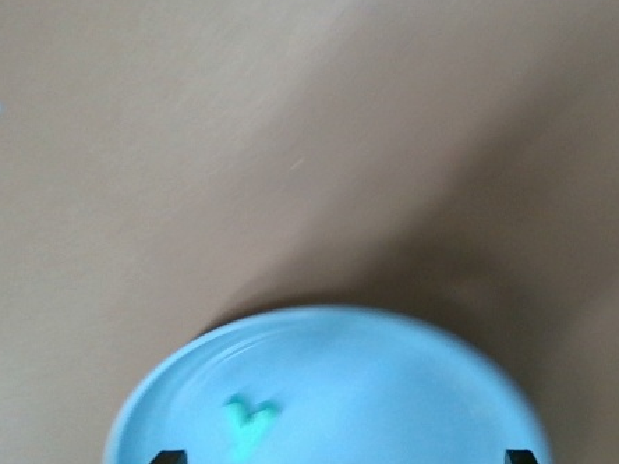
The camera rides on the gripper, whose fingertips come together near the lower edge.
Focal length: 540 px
Fingertips: closer than 50 mm to the blue plate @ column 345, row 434? Write 1 for yes and 0 for no.
0
